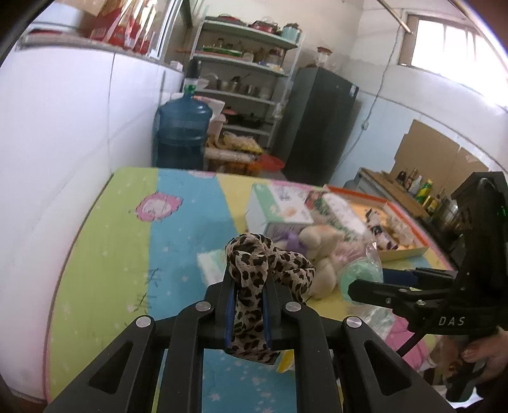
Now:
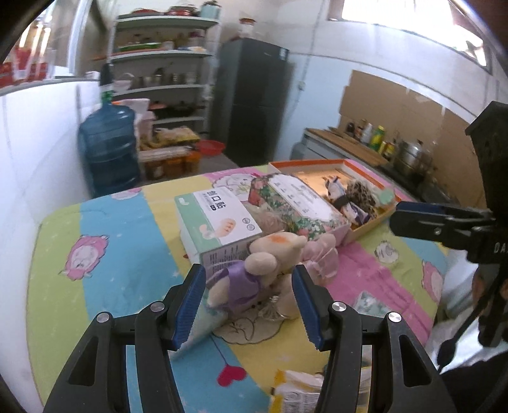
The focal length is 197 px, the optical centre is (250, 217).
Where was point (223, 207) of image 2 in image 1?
[288, 200]
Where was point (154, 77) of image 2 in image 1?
[231, 83]
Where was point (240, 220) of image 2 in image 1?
[300, 211]
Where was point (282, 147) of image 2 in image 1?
[336, 181]
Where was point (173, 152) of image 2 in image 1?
[238, 157]
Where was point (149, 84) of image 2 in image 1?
[225, 89]
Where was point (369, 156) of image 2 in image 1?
[412, 206]
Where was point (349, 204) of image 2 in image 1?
[383, 233]
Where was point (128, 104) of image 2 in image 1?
[206, 102]
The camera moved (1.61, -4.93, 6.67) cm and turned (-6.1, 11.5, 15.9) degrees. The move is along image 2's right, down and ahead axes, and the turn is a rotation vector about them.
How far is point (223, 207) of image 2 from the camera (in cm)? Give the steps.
Same point in image 1: (288, 200)
Lens distortion: small
Without the rotation = (288, 200) rotated by (6.1, -11.5, -15.9) degrees = (240, 175)
Disparity in y = 175 − 207 = -32 px
Pixels from centre = 175 − 217 = -42 px
Depth = (focal length × move down − pixels from centre × move ahead) / disparity = (197 × (-4.93) − (-42) × 6.67) / (-32) = (-971.21 − (-280.14)) / (-32) = -691.07 / (-32) = 21.6 cm
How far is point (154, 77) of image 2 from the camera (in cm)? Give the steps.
Same point in image 1: (231, 83)
Lens distortion: too large to triangulate
Depth by eye ≈ 132.5 cm
